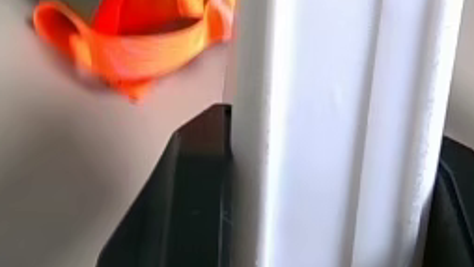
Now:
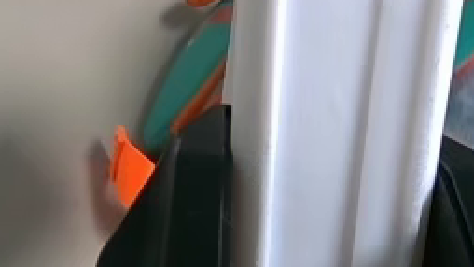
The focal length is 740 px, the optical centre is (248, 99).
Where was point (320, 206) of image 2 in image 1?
moved
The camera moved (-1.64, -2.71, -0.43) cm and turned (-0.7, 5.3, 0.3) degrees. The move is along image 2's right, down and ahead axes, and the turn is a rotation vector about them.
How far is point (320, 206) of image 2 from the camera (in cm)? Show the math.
Match in image 1: it moved, so can't triangulate
Depth ≈ 10.4 cm
